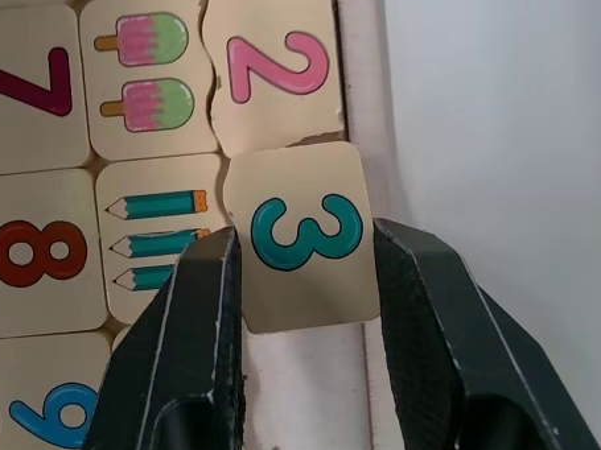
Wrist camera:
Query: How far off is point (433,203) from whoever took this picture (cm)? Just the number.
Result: 11.8
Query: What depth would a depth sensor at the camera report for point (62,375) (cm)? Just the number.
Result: 11.2
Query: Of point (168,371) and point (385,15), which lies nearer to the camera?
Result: point (168,371)
